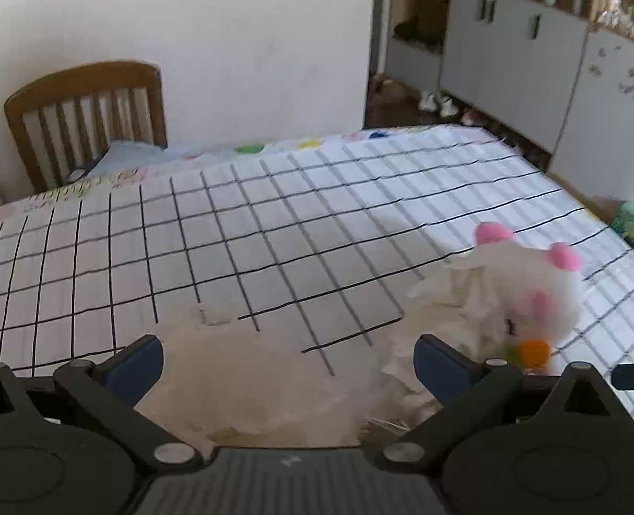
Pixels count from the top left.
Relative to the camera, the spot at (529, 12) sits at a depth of 62.6 inches.
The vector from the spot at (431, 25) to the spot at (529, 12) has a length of 39.5 inches.
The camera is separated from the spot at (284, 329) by 11.9 inches.
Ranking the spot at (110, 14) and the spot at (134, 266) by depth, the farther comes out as the spot at (110, 14).
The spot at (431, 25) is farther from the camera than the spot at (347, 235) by 81.5 inches.
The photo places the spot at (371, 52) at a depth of 110.0 inches.
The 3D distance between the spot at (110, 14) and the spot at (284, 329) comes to 38.7 inches.
